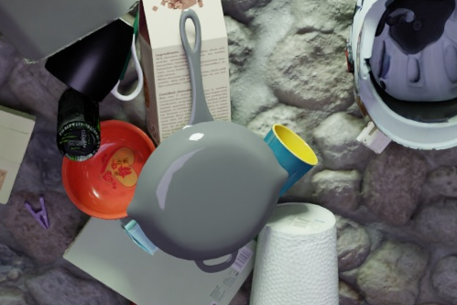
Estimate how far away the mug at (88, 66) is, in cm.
103.8
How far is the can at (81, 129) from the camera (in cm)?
104.0
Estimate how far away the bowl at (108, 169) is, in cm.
110.8
